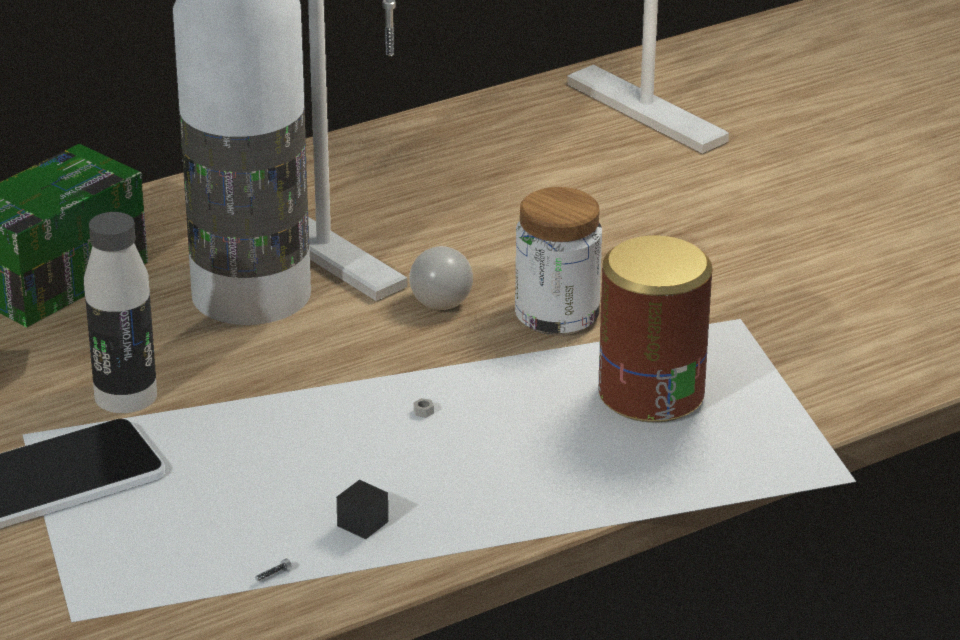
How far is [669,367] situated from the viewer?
175.8 cm

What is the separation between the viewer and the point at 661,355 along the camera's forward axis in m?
1.75

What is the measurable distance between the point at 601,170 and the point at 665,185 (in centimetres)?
5.5

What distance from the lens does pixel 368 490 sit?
5.509 ft

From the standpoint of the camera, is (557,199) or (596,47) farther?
(596,47)

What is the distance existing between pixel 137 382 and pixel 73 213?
0.536 ft

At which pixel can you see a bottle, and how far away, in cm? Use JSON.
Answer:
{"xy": [119, 317], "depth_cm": 175.2}

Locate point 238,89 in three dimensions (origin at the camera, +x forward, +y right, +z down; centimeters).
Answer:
(178.7, -16.6, -15.8)

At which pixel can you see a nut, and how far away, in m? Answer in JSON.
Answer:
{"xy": [423, 407], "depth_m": 1.789}

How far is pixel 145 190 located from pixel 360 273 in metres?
0.23

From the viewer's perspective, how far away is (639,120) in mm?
2151

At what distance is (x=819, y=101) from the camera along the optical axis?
218.6 cm

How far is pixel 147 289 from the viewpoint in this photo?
1.76 meters

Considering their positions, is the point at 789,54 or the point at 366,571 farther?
the point at 789,54

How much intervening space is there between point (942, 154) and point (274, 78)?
606 mm

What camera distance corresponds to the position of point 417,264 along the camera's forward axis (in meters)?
1.89

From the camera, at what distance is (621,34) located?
3.79 meters

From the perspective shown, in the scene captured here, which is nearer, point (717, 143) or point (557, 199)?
point (557, 199)

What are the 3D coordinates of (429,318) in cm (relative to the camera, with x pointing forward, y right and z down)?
(189.8, -3.7, -0.1)
